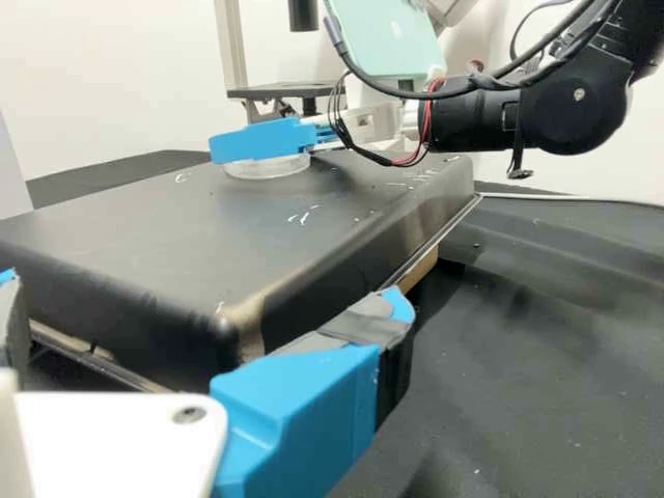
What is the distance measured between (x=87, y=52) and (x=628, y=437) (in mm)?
1160

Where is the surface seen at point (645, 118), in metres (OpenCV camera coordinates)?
(0.400, -0.167, 0.596)

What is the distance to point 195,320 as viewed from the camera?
20.6 centimetres

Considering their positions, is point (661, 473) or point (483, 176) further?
point (483, 176)

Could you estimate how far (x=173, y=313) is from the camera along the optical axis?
214 millimetres

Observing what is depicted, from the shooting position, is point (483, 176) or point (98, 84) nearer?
point (483, 176)

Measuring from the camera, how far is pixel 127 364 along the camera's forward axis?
245 mm

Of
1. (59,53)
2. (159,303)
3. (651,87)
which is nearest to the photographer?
(159,303)

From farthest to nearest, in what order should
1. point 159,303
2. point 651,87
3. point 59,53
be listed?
point 59,53, point 651,87, point 159,303

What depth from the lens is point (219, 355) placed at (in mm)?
202

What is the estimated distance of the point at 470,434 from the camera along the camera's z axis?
0.904ft

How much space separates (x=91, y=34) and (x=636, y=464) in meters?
1.173

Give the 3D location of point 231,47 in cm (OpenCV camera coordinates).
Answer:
(-15.2, -31.6, 72.7)

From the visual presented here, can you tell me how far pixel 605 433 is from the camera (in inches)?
10.61

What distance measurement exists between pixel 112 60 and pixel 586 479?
1.146m

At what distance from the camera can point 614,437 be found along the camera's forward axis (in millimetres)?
267

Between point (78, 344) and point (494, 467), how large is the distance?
0.240m

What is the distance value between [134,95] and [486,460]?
1.092m

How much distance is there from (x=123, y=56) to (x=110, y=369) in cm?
99.8

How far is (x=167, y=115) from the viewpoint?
1.096 metres

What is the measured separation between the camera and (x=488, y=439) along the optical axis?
27.1 centimetres

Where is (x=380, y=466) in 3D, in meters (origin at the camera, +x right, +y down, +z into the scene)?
(0.028, 0.120, 0.259)

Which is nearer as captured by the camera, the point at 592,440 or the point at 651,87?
the point at 592,440
